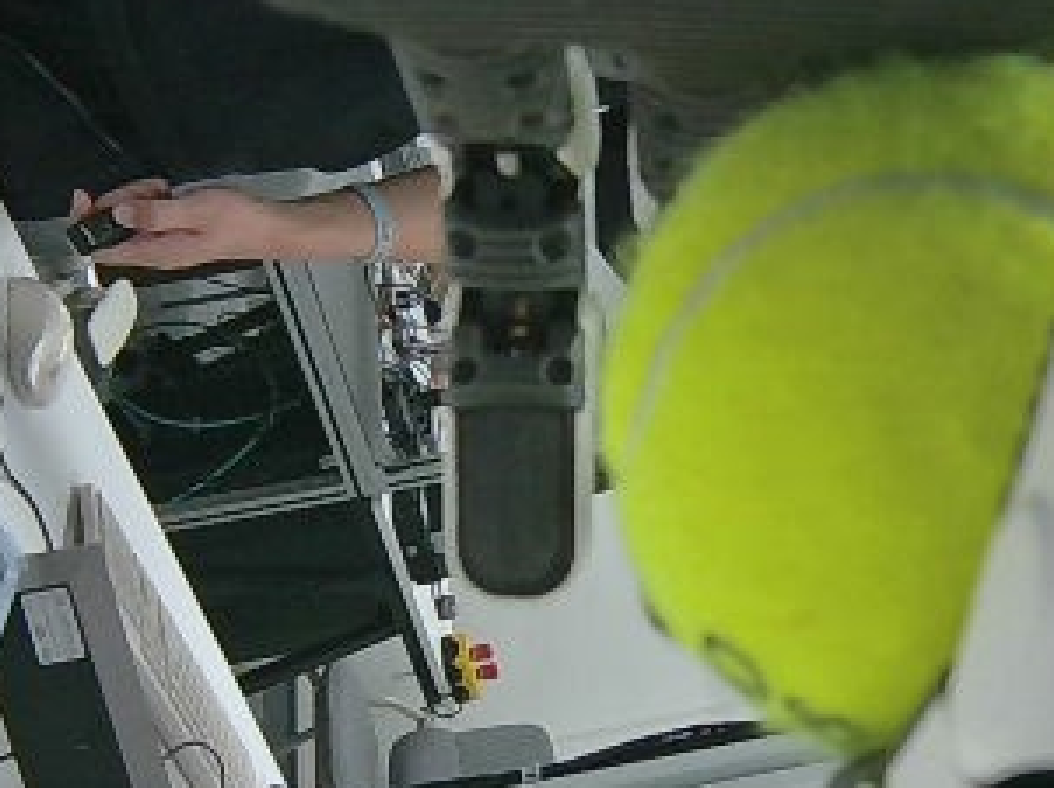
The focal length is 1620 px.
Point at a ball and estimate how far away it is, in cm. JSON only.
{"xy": [873, 372], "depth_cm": 12.9}
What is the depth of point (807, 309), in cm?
12.8
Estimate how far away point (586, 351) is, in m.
0.206
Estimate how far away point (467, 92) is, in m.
0.170
